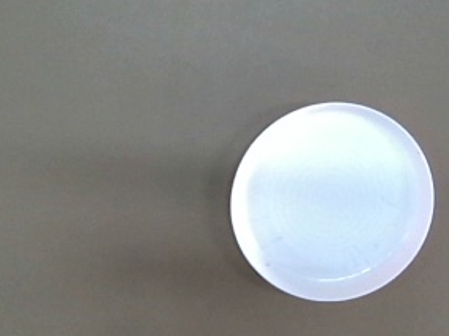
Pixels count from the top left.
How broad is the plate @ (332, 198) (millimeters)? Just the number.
185
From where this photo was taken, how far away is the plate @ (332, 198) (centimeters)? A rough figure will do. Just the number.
57
